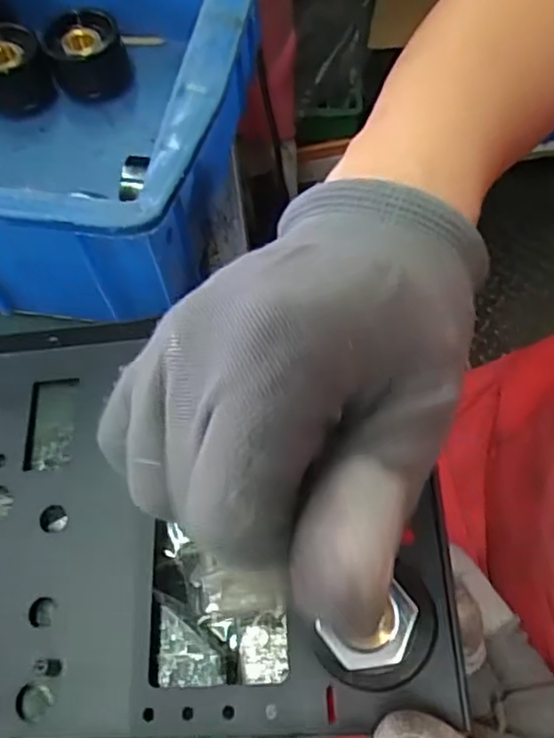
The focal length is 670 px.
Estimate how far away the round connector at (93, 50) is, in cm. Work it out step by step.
Edges: (71, 10), (106, 101)
Actual size: about 5.0 cm
Size in pixels = sqrt((106 - 71)^2 + (101 - 10)^2) = 97 px
Distance from the camera = focal length * actual size / size in pixels = 670 * 5.0 / 97 = 34.5 cm
